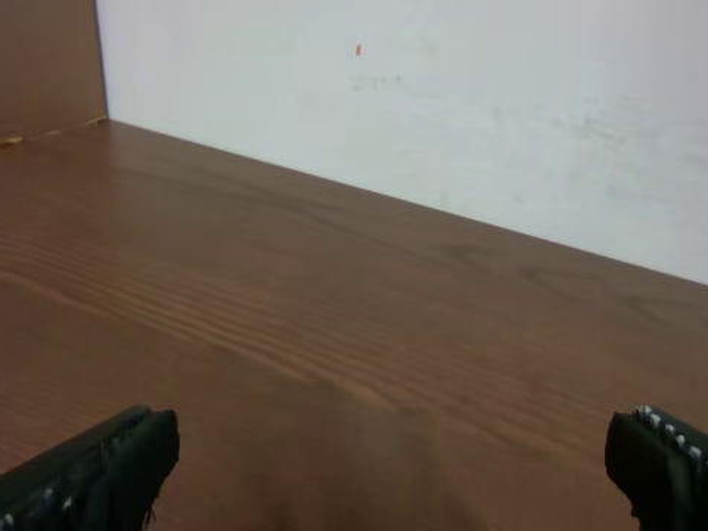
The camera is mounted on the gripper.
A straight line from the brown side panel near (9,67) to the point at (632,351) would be 717 millimeters long.
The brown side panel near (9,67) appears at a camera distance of 564 millimeters.
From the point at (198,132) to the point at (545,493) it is 600 millimeters.
